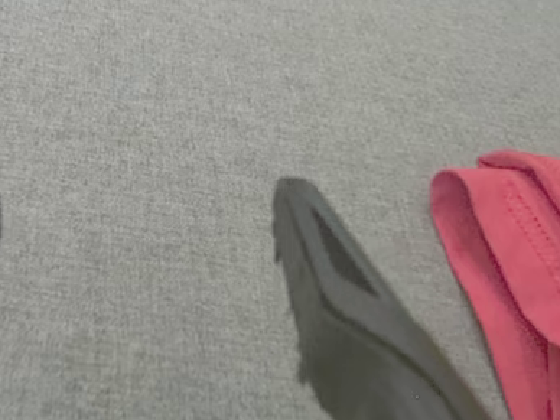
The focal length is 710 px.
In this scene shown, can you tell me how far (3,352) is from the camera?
154mm

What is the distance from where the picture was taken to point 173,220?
19.3 centimetres

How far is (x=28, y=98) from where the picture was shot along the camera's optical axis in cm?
19.8

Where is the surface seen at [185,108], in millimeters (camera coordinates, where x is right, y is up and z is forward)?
(-30, 32, 221)

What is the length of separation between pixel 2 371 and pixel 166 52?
0.406 feet

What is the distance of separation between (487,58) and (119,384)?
0.718 feet

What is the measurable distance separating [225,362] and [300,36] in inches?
5.55

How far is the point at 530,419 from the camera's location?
0.647ft

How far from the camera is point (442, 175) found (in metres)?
0.23

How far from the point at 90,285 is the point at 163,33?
0.348 ft

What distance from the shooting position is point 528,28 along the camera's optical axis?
347 millimetres

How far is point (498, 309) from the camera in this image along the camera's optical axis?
212 millimetres

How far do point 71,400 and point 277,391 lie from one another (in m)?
0.05

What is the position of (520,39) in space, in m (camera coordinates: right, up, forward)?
(0.105, 0.077, 0.335)

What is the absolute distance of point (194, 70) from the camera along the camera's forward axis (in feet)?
0.77

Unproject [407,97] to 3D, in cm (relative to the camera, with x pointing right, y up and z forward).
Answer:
(4.6, 4.2, 27.0)

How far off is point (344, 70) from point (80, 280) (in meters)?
0.14

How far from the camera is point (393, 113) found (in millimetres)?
259
